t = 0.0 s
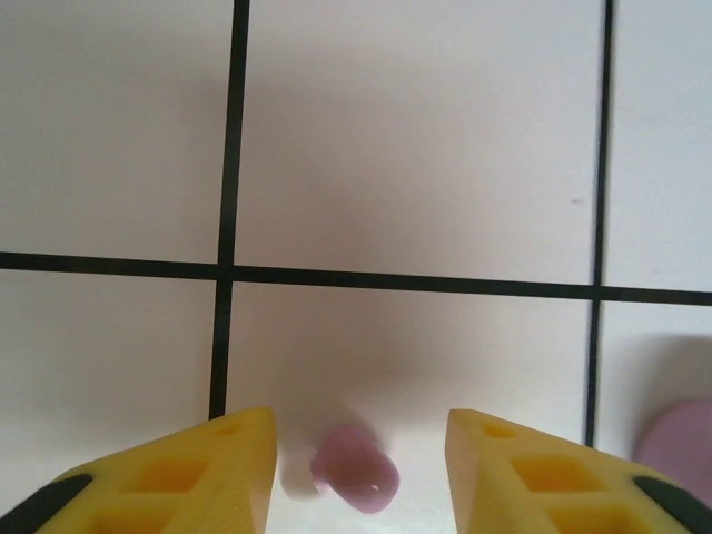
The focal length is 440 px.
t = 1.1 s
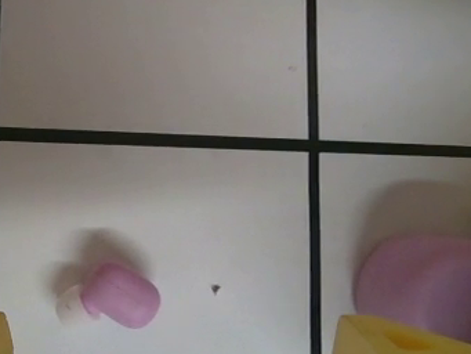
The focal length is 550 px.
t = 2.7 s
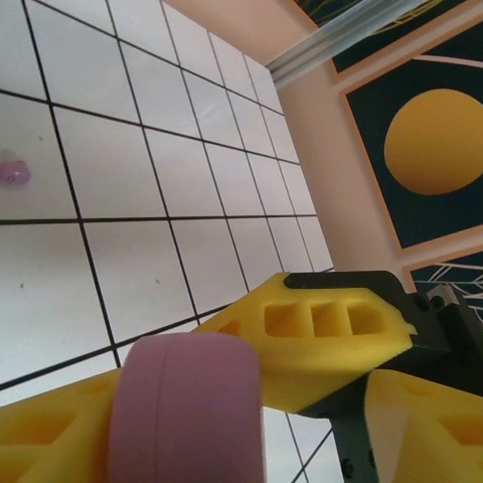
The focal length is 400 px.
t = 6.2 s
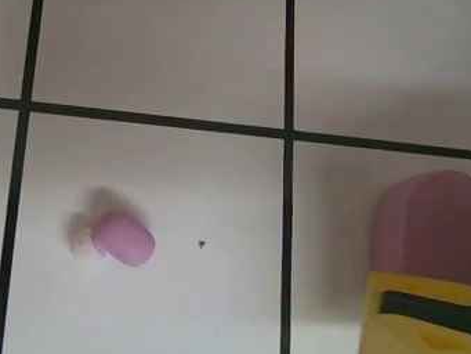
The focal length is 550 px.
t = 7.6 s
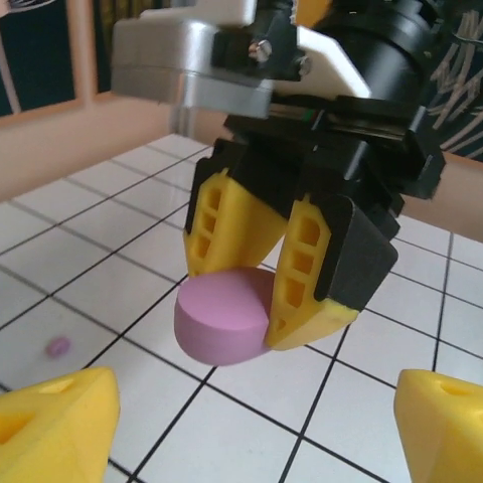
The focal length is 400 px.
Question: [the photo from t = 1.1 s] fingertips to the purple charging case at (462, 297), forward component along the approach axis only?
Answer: 4.5 centimeters

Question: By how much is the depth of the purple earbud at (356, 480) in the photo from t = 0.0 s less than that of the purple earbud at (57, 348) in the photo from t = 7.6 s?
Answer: 27.2 centimeters

